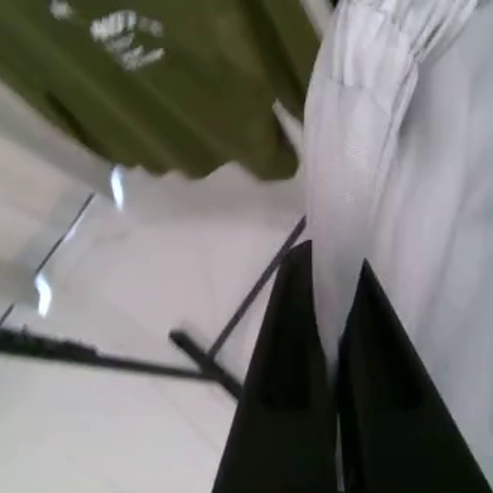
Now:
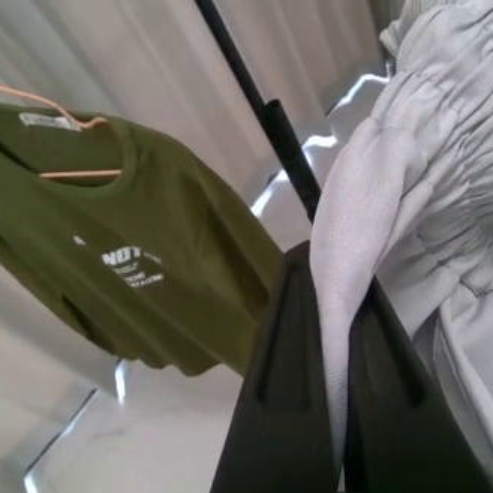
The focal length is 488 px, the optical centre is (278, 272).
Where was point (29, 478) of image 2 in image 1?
[39, 280]
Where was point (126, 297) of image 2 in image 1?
[120, 84]
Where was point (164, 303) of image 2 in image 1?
[165, 88]
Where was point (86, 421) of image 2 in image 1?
[87, 227]
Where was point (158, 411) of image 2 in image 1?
[158, 216]
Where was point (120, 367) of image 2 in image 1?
[116, 174]
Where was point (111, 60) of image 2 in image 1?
out of view
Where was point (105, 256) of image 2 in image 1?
[95, 27]
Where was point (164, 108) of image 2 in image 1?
out of view
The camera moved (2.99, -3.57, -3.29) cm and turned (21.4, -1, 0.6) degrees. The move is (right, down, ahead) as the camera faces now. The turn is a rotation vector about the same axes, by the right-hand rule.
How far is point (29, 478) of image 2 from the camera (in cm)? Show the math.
In image 1: (39, 280)
Lens distortion: small
Without the rotation = (39, 280) rotated by (-21.4, 1, -0.6) degrees = (32, 474)
Shift in y = 474 − 478 = -4 px, too small to triangulate
Depth by eye ≈ 147.7 cm
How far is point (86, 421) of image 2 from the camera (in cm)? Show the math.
In image 1: (87, 227)
Lens distortion: small
Without the rotation = (87, 227) rotated by (-21.4, 1, -0.6) degrees = (90, 415)
Shift in y = 415 − 421 = -6 px, too small to triangulate
Depth by eye ≈ 154.0 cm
